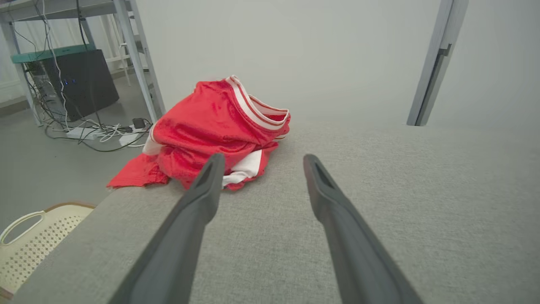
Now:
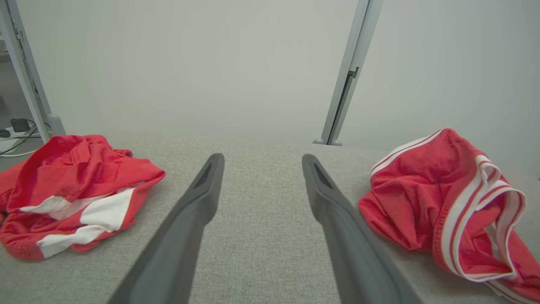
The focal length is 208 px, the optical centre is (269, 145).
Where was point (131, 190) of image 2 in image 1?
[261, 151]
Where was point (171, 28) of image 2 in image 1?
[259, 30]
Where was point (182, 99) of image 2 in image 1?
[267, 92]
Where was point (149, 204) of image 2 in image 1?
[269, 164]
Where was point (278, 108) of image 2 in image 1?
[358, 94]
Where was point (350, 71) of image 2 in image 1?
[441, 50]
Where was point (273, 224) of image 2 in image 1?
[376, 183]
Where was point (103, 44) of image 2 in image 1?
[206, 52]
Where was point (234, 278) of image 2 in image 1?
hidden
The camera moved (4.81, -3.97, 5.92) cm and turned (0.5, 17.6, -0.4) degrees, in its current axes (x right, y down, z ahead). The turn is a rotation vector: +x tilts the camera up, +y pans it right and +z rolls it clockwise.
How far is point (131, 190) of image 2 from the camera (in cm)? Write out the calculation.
In image 1: (261, 151)
Lens distortion: small
Corrected for the turn = (261, 151) rotated by (-0.5, -17.6, 0.4) degrees = (194, 153)
Disparity in x = 194 - 131 = 63 px
Pixels from centre = 194 - 269 = -75 px
Depth = (focal length * move right - pixels from centre * move ahead) / disparity = (208 * 4.81 - (-75) * 5.92) / 63 = (1000.48 - (-444)) / 63 = 1444.48 / 63 = 22.9 cm
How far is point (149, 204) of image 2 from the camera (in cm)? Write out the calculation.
In image 1: (269, 164)
Lens distortion: small
Corrected for the turn = (269, 164) rotated by (-0.5, -17.6, 0.4) degrees = (203, 167)
Disparity in x = 203 - 149 = 54 px
Pixels from centre = 203 - 269 = -66 px
Depth = (focal length * move right - pixels from centre * move ahead) / disparity = (208 * 4.81 - (-66) * 5.92) / 54 = (1000.48 - (-390.72)) / 54 = 1391.2 / 54 = 25.8 cm
